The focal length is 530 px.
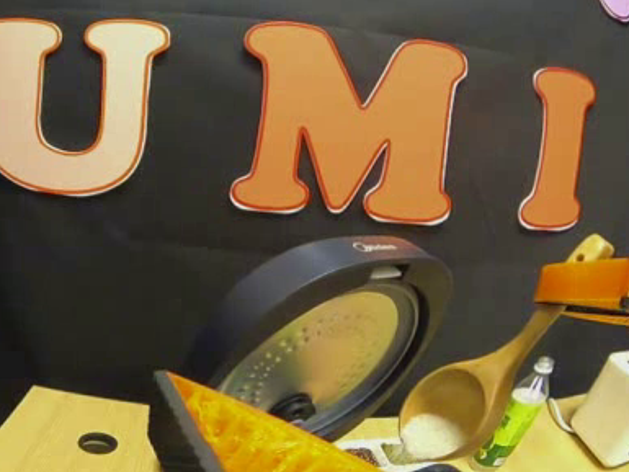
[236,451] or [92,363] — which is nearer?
[236,451]

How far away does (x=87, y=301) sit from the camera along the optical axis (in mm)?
808

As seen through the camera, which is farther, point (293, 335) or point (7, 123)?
point (7, 123)

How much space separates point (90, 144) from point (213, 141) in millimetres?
190

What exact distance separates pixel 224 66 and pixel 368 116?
0.228 meters

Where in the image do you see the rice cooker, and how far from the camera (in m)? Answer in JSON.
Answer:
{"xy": [322, 338], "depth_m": 0.393}

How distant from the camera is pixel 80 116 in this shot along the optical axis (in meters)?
0.710

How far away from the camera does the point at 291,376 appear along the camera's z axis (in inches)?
15.66

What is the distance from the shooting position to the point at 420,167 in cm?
78.7

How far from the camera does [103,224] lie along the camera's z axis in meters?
0.765

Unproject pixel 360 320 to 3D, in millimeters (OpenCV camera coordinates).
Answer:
(40, 72, 405)

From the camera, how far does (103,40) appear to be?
2.228 ft

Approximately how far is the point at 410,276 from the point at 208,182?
1.512 feet

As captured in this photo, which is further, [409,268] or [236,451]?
[409,268]

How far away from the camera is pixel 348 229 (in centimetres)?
79.9

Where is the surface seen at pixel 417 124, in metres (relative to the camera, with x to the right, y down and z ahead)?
(0.165, -0.172, 0.770)

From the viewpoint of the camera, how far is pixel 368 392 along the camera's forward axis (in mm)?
464

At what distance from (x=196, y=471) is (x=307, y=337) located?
0.268 meters
